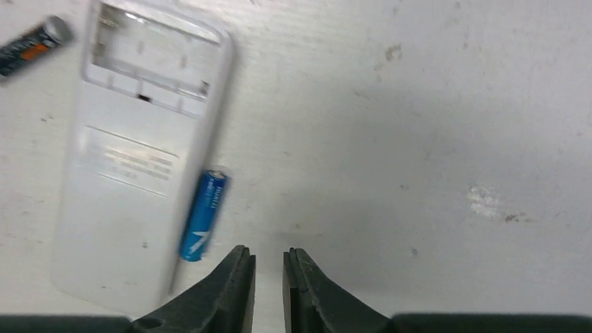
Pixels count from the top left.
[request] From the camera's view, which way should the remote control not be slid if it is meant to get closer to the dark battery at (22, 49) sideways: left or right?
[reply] right
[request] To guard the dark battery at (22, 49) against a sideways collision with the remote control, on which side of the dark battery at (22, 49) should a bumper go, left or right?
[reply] right
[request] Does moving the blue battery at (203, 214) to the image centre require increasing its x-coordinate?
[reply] yes
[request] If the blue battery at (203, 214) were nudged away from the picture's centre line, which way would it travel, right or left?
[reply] left
